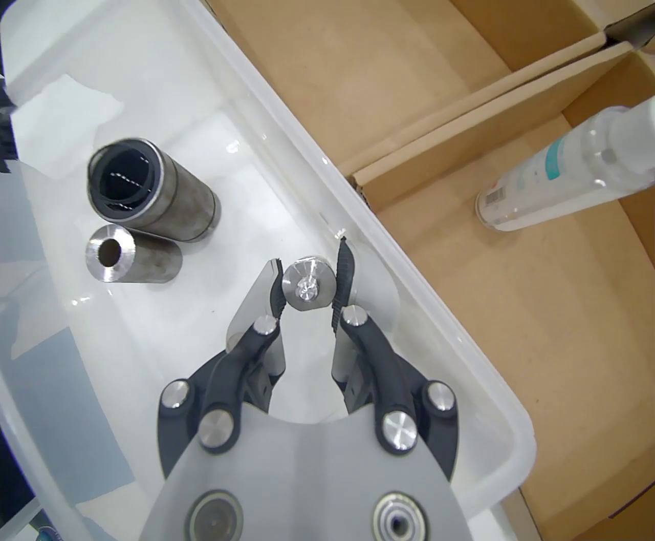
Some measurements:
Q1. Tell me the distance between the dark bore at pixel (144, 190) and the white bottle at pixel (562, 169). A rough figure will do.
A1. That's roughly 22 centimeters.

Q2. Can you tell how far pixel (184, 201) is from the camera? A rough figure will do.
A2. Looks like 16 centimeters.

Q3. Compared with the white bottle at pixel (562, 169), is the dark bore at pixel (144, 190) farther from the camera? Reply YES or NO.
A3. YES

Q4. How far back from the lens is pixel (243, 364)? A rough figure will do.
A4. I'd say 7 centimeters.

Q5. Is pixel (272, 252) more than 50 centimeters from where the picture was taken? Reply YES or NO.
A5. NO

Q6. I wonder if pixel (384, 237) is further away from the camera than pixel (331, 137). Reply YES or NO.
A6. NO

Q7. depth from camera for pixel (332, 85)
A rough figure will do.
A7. Its depth is about 21 centimeters.

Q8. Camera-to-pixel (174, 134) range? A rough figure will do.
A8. Close to 21 centimeters.

